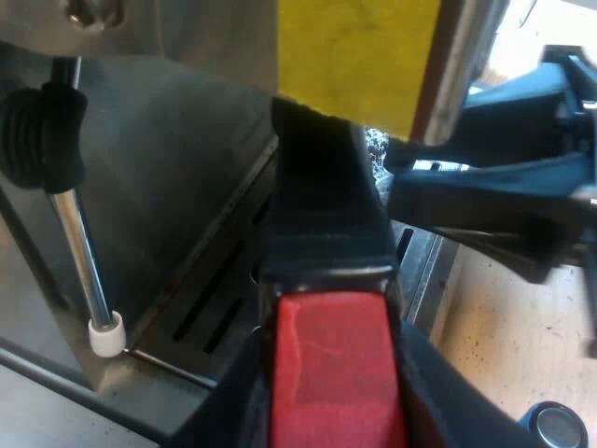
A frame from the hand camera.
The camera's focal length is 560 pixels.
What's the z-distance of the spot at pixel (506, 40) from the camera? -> Approximately 56.0 cm.
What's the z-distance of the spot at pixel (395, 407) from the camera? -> Approximately 8.4 cm.
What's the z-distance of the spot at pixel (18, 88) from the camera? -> Approximately 14.3 cm.
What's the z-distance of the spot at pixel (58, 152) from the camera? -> Approximately 15.4 cm.
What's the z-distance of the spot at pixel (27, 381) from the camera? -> Approximately 24.1 cm.
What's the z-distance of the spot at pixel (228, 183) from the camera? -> Approximately 30.3 cm.
